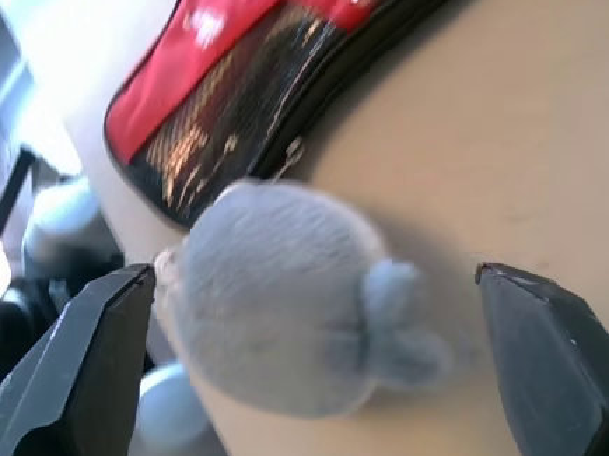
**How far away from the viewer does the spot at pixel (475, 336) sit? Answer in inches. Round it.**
7 inches

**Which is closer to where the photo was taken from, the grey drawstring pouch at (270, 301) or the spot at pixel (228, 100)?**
the grey drawstring pouch at (270, 301)

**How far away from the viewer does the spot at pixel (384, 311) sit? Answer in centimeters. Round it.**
16 centimeters

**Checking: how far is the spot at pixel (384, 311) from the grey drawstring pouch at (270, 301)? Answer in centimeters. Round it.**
3 centimeters

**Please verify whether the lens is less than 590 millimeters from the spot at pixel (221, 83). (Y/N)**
Y

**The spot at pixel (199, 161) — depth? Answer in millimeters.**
245 millimeters

